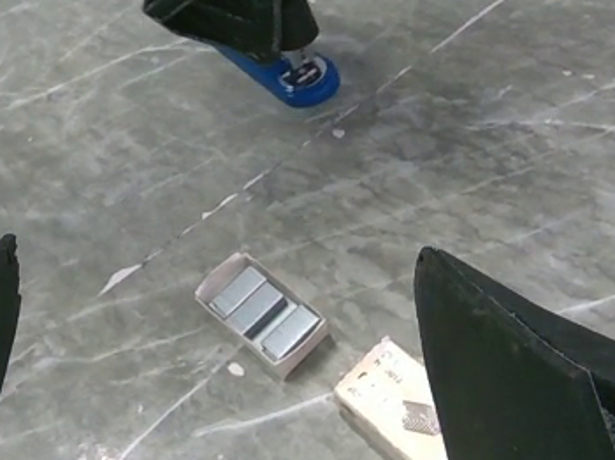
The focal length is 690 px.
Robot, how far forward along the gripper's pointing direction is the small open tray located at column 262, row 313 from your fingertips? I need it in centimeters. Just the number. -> 6.9
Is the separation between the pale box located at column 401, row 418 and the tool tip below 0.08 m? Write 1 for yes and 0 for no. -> 0
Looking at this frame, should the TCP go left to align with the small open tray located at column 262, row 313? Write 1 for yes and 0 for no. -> 0
